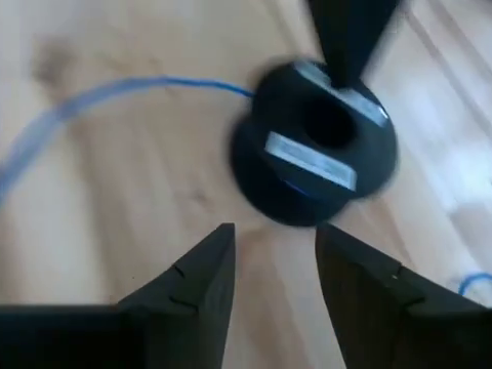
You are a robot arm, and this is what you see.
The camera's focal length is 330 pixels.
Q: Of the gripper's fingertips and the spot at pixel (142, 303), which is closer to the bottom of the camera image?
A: The spot at pixel (142, 303).
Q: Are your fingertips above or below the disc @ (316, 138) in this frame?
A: Below.
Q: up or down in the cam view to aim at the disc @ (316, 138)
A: Up.
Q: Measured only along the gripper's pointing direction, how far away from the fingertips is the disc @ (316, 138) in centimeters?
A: Roughly 2.4 centimeters.
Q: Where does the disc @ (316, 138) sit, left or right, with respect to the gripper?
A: Right.
